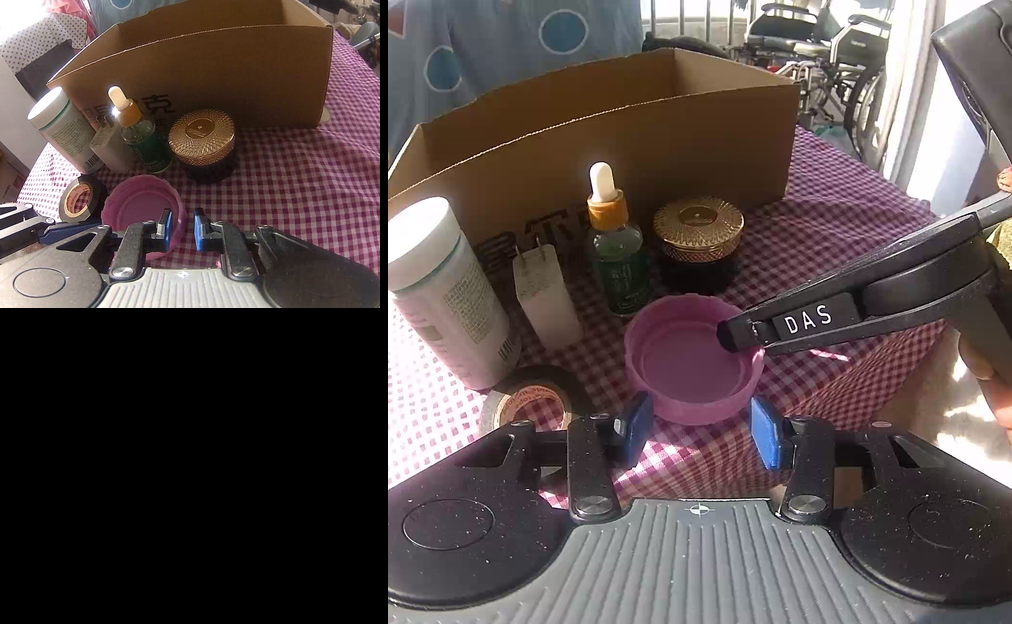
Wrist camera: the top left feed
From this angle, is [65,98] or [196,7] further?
[196,7]

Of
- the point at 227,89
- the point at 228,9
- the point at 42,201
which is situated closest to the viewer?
the point at 227,89

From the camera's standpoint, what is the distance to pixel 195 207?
167 millimetres

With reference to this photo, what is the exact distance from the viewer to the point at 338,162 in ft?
0.501

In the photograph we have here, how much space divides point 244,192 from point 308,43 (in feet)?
0.430

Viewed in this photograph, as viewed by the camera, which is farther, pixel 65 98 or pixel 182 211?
pixel 65 98

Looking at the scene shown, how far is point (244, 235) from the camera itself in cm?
8.9

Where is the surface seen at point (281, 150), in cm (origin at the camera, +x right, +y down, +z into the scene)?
(8.5, -0.4, 17.7)

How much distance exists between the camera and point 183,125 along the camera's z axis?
0.558 ft

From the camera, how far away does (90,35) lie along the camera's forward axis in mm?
1424

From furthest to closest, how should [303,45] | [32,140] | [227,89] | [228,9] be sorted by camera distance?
[32,140], [228,9], [227,89], [303,45]

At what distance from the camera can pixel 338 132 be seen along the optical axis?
0.172 meters

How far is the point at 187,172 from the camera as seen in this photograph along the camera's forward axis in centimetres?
17.9

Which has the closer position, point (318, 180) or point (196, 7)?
point (318, 180)

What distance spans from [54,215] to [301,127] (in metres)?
0.298

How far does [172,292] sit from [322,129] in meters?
0.206

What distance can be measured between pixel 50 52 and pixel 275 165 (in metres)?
1.251

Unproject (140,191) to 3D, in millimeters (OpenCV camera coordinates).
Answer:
(-41, 31, 165)

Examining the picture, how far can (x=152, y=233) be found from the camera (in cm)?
9.8

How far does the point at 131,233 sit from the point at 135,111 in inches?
3.96

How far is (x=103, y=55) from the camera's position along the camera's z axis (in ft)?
0.926

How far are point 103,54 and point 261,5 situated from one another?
0.859ft

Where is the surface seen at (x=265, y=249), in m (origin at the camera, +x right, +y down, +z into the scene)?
(0.030, 0.037, 0.071)
